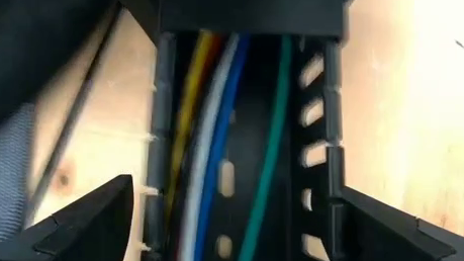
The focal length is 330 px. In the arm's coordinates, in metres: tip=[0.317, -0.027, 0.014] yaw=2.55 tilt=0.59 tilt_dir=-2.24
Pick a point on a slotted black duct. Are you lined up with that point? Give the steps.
Slotted black duct: pixel (328, 153)
Spot straight below the gripper: (224, 195)
Offset right in the picture ≈ 0.025 m
Offset up in the picture ≈ 0.010 m
Picture right, in the arm's axes = (cos(yaw), sin(yaw)) = (cos(2.55), sin(2.55)) = (-0.830, 0.558)
Picture up, in the arm's axes = (-sin(yaw), cos(yaw)) = (-0.558, -0.830)
Move = offset right · picture right + offset up · picture up = 0.025 · (-0.830, 0.558) + 0.010 · (-0.558, -0.830) = (-0.026, 0.006) m
Goal = tip + move = (0.317, -0.027) + (-0.026, 0.006) = (0.291, -0.021) m
Distance to move = √((-0.026)² + 0.006²) = 0.027 m
Lined up (within 0.02 m)? 0.027 ≥ 0.02, so no
